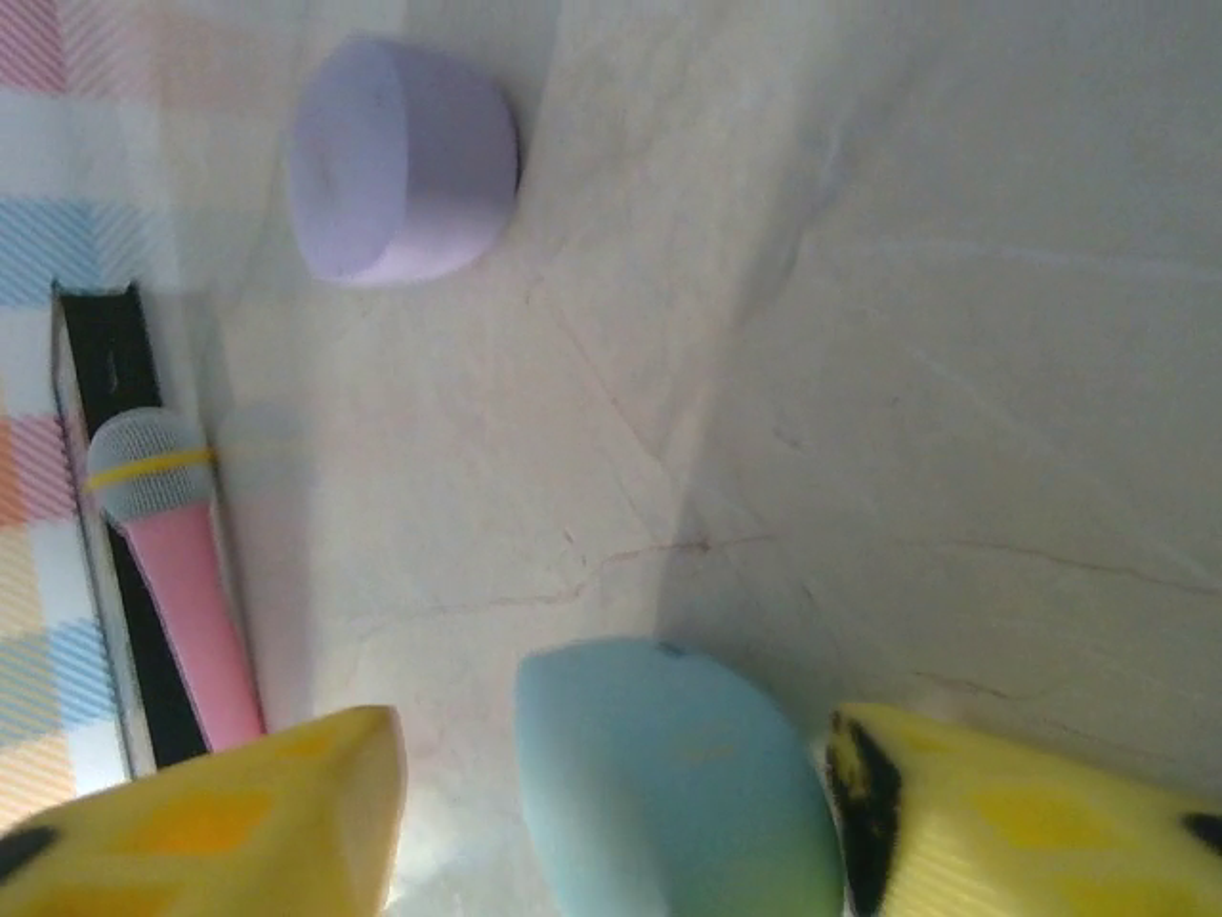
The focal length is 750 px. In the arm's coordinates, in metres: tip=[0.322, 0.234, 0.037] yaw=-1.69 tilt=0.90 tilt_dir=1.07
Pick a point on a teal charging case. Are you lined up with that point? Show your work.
Teal charging case: at (669, 784)
Going straight down, the gripper lands at: (614, 744)
Gap right in the picture ≈ 0.009 m
Gap up in the picture ≈ -0.001 m
Picture right, in the arm's axes = (cos(yaw), sin(yaw)) = (cos(-1.69), sin(-1.69)) = (-0.119, -0.993)
Picture up, in the arm's axes = (-sin(yaw), cos(yaw)) = (0.993, -0.119)
Move = gap right × picture right + gap up × picture up = 0.009 × (-0.119, -0.993) + (-0.001) × (0.993, -0.119) = (-0.002, -0.009) m
Goal = tip + move = (0.322, 0.234) + (-0.002, -0.009) = (0.320, 0.225) m
Distance to move = √((-0.002)² + (-0.009)²) = 0.009 m
Lined up (within 0.02 m)? 0.009 < 0.02, so yes
